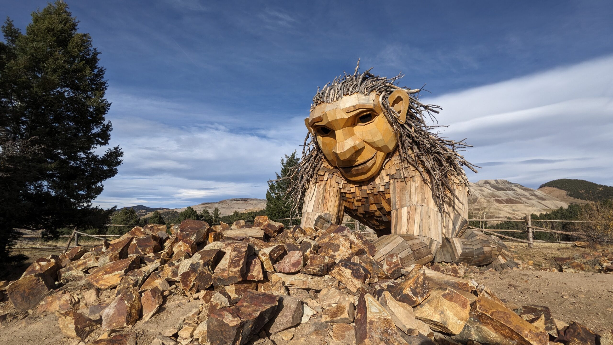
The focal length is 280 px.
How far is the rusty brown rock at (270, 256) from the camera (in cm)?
256.8
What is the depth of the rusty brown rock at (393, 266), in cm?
272.5
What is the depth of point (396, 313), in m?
1.88
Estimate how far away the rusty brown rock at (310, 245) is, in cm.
285.0
